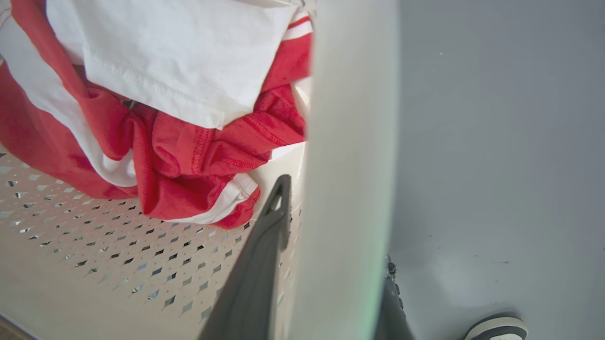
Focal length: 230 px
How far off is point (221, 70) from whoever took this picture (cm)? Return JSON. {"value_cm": 15.2}
